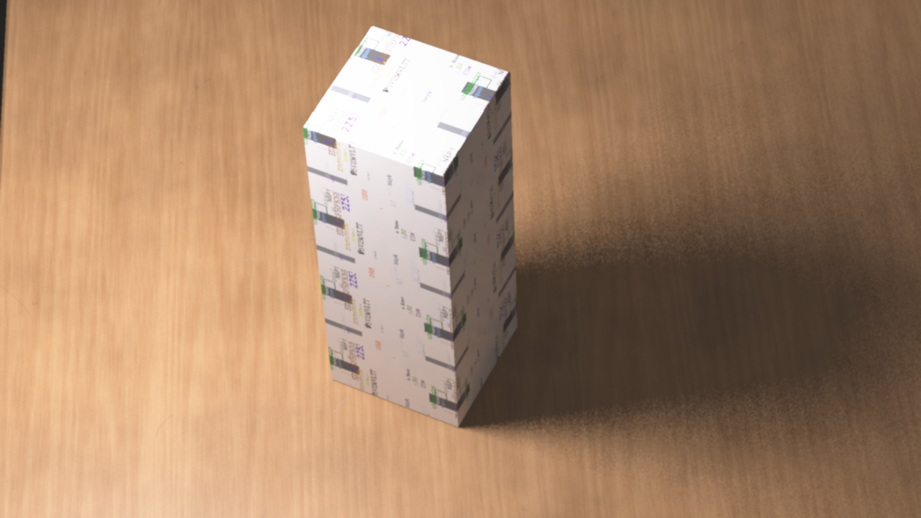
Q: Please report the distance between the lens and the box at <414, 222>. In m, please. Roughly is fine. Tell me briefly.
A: 1.3 meters.
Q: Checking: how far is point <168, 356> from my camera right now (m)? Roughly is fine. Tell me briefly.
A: I'd say 1.4 meters.
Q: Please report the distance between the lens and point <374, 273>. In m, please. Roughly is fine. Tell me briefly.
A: Estimated at 1.3 meters.
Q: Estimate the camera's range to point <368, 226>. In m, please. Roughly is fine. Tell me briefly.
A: Maybe 1.3 meters.
